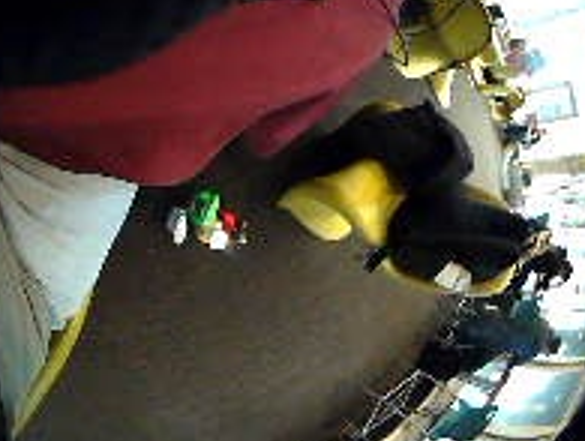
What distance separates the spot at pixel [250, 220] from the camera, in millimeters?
999mm from the camera.

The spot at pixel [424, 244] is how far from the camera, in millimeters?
665mm or so.

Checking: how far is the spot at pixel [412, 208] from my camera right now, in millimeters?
I'd estimate 753mm.

